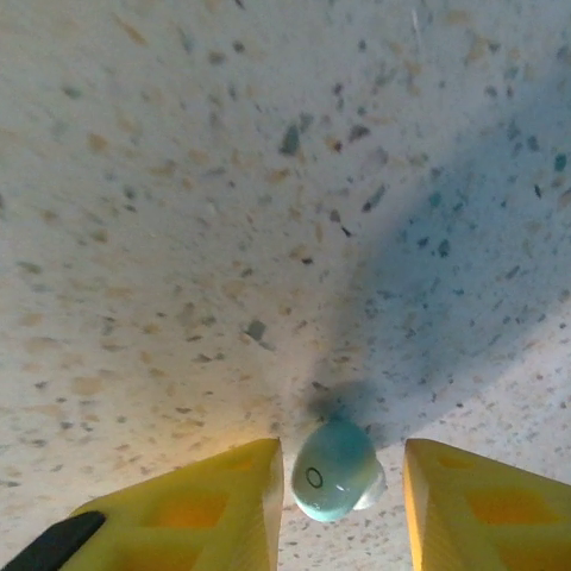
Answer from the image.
* **grip width for the pale teal earbud:** 2 centimeters
* **range to the pale teal earbud:** 9 centimeters
